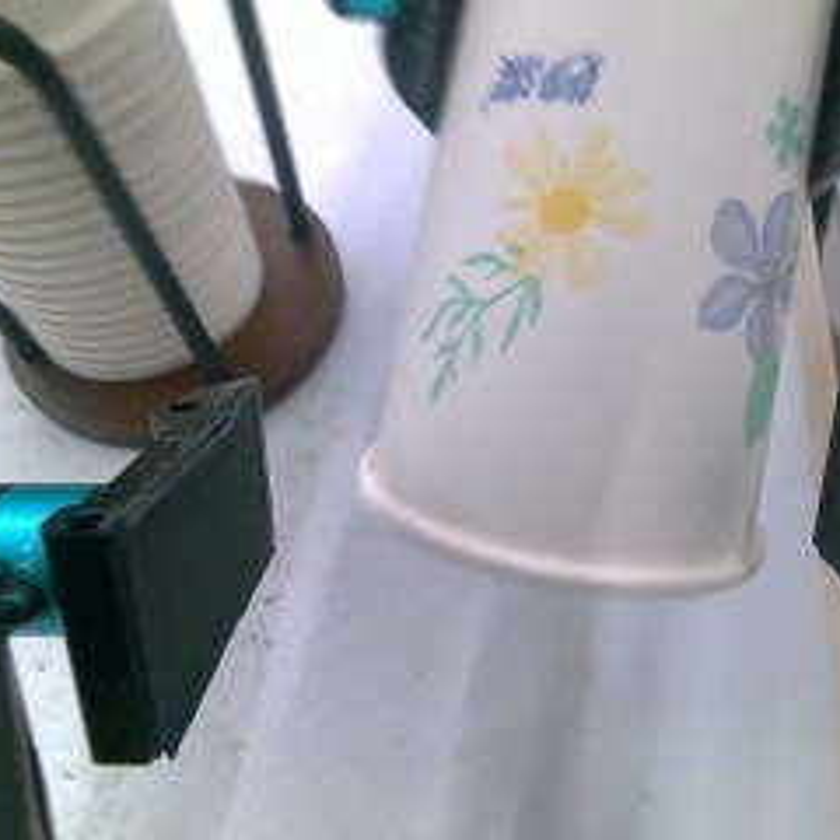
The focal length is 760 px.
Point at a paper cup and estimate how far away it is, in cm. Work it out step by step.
Pixel: (565, 456)
Endpoints: (418, 255), (785, 304)
Apparent size = sqrt((785 - 418)**2 + (304 - 255)**2) = 370 px
Real size ~ 5.1 cm
Depth = focal length * real size / apparent size = 760 * 5.1 / 370 = 10.5 cm
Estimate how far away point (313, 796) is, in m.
0.174
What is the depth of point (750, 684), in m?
0.185
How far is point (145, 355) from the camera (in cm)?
21.8
